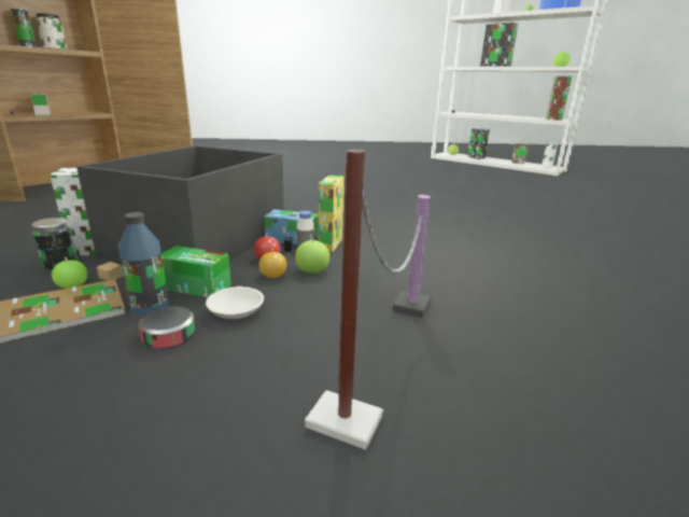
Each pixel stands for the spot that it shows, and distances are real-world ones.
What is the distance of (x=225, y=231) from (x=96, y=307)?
1.035 ft

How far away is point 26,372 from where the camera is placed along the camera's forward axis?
0.604 m

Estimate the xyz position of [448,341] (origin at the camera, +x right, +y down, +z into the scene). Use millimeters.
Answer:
(180, 145, 711)

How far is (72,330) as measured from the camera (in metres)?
0.707

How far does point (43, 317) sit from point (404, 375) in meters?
0.633

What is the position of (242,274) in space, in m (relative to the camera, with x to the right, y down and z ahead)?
(-0.233, 0.036, 0.935)

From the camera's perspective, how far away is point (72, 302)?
2.529ft

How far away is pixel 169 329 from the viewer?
657mm

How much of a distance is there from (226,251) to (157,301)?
24.8 centimetres

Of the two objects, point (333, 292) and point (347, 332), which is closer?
point (347, 332)

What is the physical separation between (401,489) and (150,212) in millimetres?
735

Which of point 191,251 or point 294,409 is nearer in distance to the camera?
point 294,409

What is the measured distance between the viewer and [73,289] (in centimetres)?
81.8

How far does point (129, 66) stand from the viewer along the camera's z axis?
170.1 centimetres

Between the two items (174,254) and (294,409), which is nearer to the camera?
(294,409)

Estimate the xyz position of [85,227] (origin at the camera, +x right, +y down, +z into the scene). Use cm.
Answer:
(-62.0, -7.3, 97.9)

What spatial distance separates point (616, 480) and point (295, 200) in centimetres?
126.6

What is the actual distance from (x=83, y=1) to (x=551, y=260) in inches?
78.69

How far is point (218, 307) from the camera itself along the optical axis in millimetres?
780

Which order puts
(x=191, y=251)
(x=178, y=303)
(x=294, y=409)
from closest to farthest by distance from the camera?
(x=294, y=409)
(x=178, y=303)
(x=191, y=251)

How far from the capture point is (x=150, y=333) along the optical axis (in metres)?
0.651

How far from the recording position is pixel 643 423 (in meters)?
0.548

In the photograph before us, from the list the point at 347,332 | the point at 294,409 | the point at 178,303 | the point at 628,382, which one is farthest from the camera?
the point at 178,303
